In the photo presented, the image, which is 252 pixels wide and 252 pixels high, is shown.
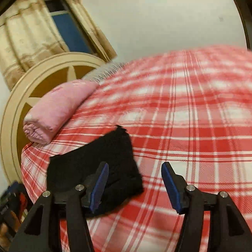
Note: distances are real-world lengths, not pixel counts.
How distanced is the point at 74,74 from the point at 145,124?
1217 millimetres

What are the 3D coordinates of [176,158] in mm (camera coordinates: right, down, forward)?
(103, 67, 224)

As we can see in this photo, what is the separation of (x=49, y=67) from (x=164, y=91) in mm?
1132

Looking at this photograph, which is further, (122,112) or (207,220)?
(122,112)

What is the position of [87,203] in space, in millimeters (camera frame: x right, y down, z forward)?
(-25, 48, 61)

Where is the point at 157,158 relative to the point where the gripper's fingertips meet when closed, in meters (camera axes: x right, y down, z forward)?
(0.058, 0.025, 0.120)

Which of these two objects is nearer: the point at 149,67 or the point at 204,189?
the point at 204,189

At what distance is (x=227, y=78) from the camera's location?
1.078 ft

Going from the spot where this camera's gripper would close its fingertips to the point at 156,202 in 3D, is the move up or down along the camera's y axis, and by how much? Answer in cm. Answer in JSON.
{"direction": "down", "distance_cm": 9.0}

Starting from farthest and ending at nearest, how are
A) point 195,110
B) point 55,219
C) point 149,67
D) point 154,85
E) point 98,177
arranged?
point 149,67
point 154,85
point 195,110
point 98,177
point 55,219

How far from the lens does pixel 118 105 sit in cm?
50.7

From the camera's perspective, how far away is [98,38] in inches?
54.74

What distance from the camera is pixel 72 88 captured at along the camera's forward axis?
72.4cm

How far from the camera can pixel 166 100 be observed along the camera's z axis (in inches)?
15.46

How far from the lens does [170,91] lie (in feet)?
1.405

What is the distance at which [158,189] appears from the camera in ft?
0.630

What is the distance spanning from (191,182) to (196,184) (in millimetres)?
12

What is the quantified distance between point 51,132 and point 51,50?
3.578ft

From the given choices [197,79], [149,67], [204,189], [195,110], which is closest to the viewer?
[204,189]

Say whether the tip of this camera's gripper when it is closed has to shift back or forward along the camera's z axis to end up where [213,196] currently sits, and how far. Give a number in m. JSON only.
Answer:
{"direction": "back", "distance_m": 0.070}

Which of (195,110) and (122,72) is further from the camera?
(122,72)

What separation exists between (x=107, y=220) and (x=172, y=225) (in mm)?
126

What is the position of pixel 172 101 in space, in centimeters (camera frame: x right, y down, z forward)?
(15.4, -8.3, 37.6)

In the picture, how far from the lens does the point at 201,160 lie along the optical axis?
19.2 centimetres

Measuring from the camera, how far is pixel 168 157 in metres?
0.237

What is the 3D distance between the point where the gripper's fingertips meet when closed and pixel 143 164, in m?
0.132

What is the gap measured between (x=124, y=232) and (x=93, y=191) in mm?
165
